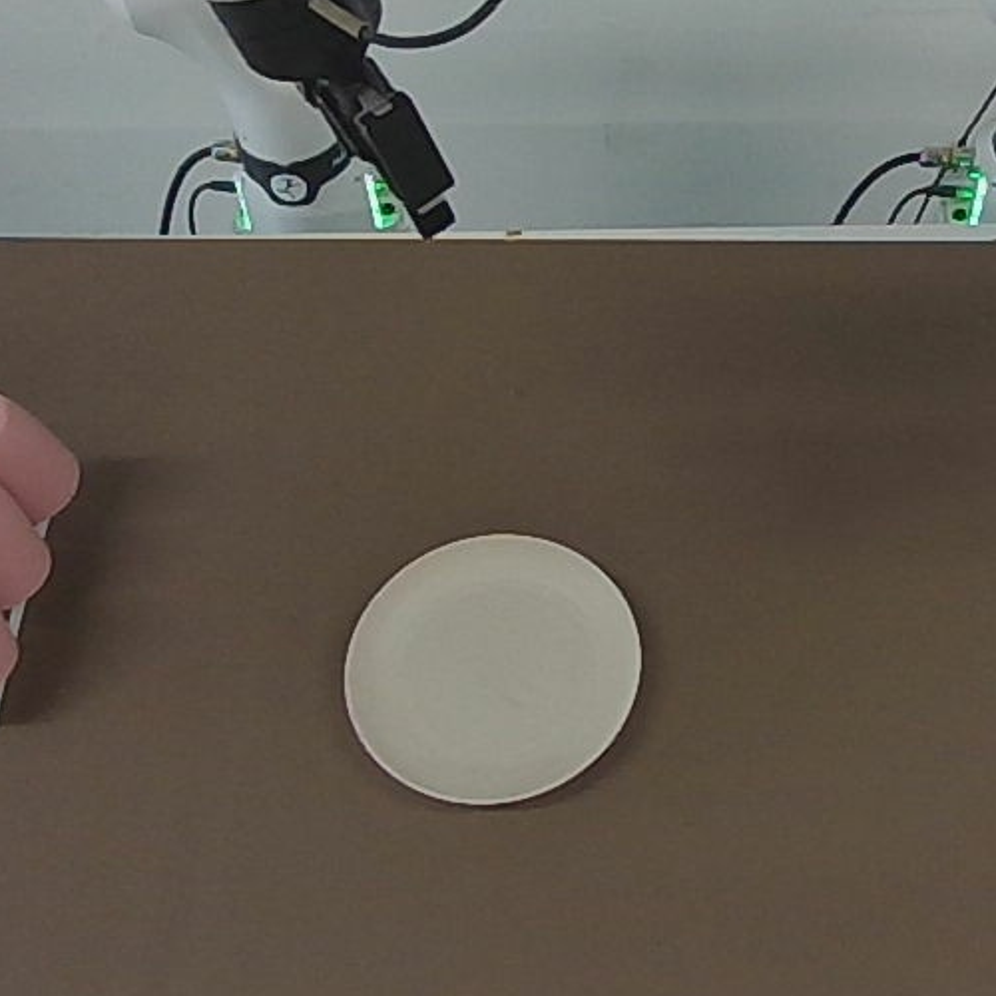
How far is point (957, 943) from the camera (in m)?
0.850
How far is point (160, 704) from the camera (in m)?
0.941
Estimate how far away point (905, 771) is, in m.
0.921
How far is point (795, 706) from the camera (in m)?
0.949
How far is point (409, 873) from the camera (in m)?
0.869
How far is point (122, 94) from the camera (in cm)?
182.5
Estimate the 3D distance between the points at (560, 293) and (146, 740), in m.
0.550
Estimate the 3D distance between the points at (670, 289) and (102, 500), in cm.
55.0
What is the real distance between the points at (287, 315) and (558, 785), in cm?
55.3
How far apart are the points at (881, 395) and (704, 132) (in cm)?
93.6
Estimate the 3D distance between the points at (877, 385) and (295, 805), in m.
0.618
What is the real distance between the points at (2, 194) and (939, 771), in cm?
176.8
